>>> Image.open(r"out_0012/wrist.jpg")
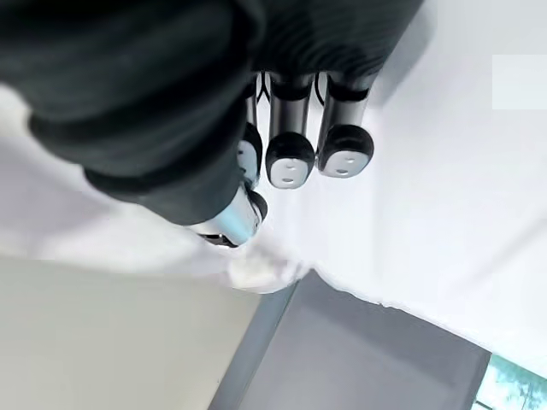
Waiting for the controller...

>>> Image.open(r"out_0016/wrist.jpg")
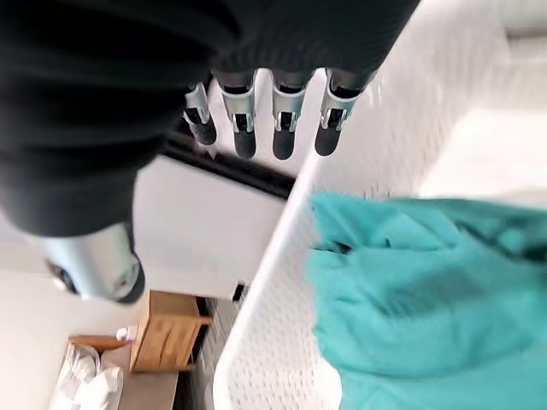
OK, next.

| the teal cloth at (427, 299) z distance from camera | 17.6 cm |
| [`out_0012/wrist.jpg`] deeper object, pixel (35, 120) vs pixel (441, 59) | pixel (441, 59) |
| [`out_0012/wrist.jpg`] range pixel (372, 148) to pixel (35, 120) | 10.8 cm |
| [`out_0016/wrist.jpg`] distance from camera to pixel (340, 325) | 21.5 cm |
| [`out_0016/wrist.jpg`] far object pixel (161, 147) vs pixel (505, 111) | pixel (505, 111) |
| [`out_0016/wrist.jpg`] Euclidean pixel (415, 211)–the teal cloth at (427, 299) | 6.2 cm |
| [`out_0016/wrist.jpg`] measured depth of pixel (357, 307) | 20.4 cm |
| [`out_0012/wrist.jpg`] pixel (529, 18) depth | 11.6 cm |
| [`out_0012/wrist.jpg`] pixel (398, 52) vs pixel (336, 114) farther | pixel (398, 52) |
